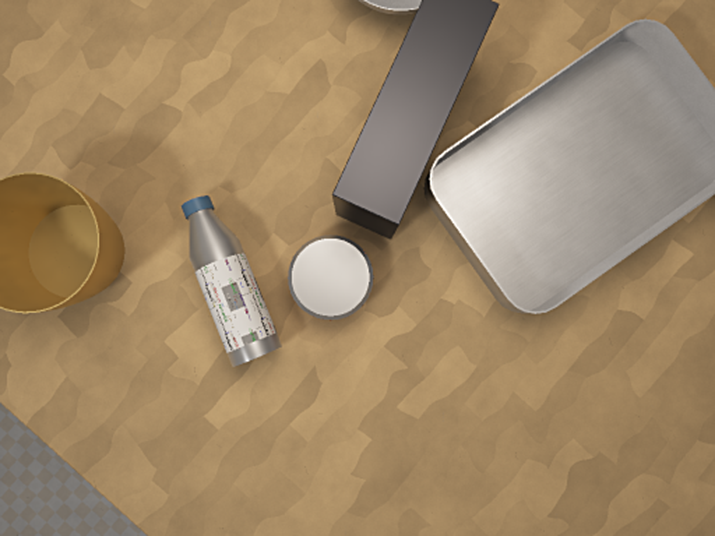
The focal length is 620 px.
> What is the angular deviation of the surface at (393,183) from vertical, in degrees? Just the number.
90
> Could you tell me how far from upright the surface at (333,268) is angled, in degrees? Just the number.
90
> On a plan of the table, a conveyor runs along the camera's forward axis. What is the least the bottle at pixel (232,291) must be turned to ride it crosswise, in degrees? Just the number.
68
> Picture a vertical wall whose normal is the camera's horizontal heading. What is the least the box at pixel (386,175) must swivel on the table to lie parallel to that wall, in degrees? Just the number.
65
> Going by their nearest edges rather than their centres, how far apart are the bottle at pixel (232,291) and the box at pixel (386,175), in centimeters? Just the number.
10.1
